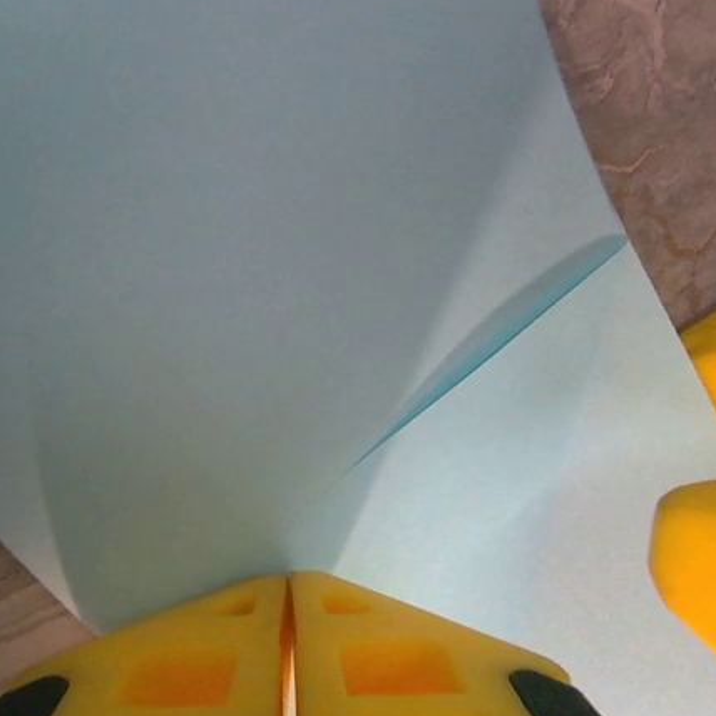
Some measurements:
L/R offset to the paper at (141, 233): 1.6 cm to the left
